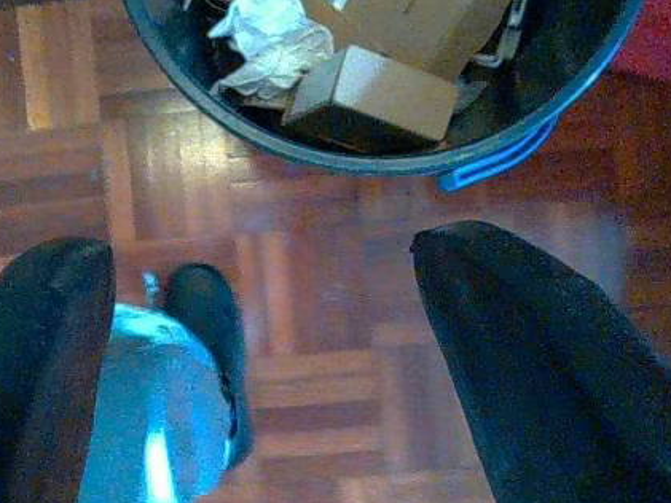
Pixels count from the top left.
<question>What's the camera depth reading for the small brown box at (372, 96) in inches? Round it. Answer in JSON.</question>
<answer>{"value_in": 15}</answer>
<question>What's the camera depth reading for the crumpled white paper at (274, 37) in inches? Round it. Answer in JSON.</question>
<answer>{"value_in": 18}</answer>
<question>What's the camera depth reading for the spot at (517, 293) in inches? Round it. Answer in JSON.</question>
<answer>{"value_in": 3}</answer>
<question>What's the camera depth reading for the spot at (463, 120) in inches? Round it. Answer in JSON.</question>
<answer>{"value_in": 17}</answer>
